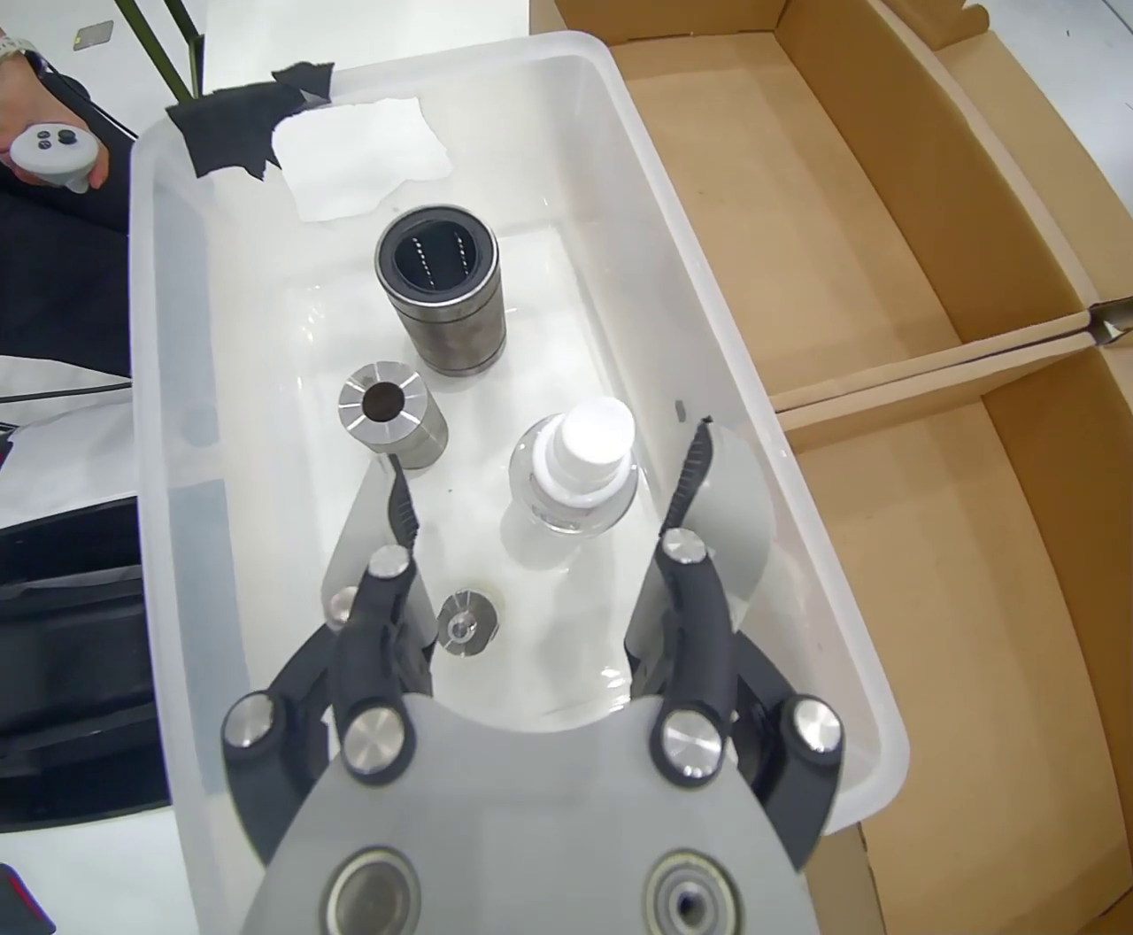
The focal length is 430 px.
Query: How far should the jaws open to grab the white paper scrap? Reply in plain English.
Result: Somewhere near 47 mm.
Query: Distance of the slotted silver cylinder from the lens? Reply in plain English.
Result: The camera is 182 mm from the slotted silver cylinder.
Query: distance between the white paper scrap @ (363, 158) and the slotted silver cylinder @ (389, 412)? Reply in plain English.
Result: I get 119 mm.
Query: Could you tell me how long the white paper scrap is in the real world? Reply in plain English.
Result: I'd say 71 mm.
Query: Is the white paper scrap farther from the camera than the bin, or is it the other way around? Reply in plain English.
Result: Probably the white paper scrap.
